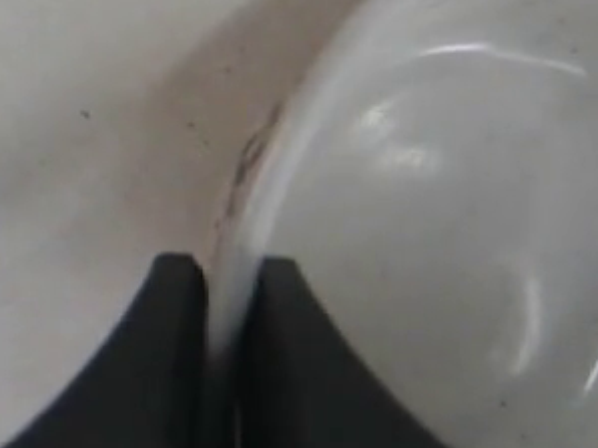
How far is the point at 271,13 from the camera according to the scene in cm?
16.8

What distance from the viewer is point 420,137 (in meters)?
0.16

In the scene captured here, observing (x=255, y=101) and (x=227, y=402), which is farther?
(x=255, y=101)

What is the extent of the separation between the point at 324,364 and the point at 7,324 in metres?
0.10

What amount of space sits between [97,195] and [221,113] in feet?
0.09

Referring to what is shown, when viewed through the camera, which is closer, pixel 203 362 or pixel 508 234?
pixel 203 362

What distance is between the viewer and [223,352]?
101 mm

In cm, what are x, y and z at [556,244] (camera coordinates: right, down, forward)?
(4.5, 0.3, 18.2)

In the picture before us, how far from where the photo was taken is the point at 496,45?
160 mm

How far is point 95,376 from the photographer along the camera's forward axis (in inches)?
3.56

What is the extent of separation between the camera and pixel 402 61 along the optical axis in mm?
155

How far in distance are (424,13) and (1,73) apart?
0.07 metres

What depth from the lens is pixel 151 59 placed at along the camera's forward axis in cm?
16.5

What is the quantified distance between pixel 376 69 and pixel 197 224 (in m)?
0.04

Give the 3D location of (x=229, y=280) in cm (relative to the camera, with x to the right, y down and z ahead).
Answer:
(-0.8, 0.6, 11.2)

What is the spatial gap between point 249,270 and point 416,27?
5.6cm

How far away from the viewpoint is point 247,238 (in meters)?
0.12

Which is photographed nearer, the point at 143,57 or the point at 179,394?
the point at 179,394

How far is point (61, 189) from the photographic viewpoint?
16.8cm

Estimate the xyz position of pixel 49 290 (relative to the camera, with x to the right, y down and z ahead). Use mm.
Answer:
(-44, 12, 174)

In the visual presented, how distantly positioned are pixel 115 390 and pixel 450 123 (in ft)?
0.30
